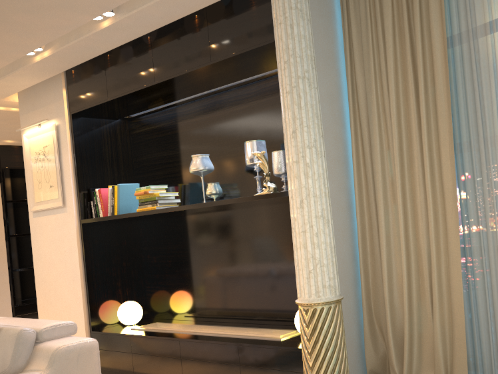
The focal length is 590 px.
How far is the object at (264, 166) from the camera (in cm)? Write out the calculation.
Edges: (262, 151), (267, 193)
Actual size ~ 28.0 cm
Size in the image = sqrt((267 - 262)**2 + (193 - 151)**2) = 42 px
Depth = focal length * actual size / size in the image = 590 * 28.0 / 42 = 393.3 cm
